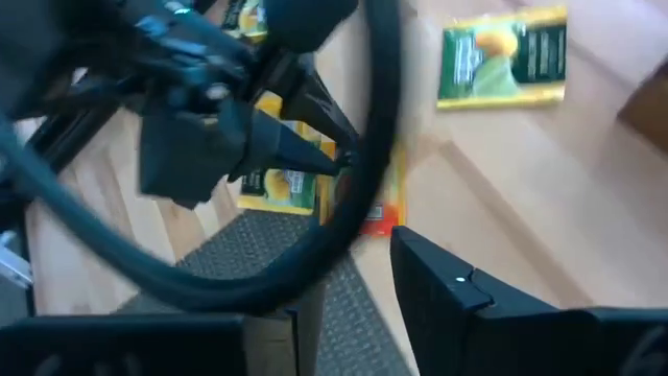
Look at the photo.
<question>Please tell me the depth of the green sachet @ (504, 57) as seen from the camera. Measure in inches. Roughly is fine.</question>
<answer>9 in.</answer>
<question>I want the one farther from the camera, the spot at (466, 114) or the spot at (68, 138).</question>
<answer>The spot at (68, 138).</answer>
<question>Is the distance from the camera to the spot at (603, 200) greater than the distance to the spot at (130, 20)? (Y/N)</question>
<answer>Y.</answer>
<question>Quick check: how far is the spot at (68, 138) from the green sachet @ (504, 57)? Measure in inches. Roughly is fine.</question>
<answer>20 in.</answer>
